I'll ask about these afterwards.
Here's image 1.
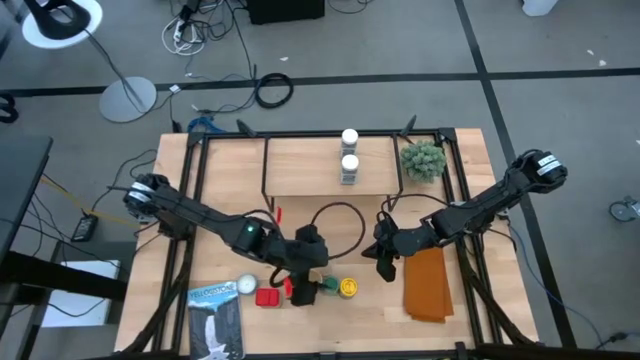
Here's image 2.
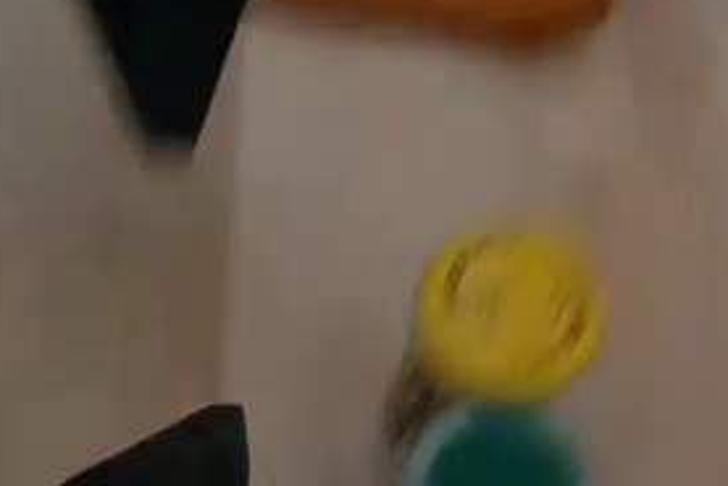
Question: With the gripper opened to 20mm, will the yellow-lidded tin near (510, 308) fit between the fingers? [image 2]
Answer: No

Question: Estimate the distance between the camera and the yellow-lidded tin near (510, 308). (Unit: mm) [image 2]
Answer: 201mm

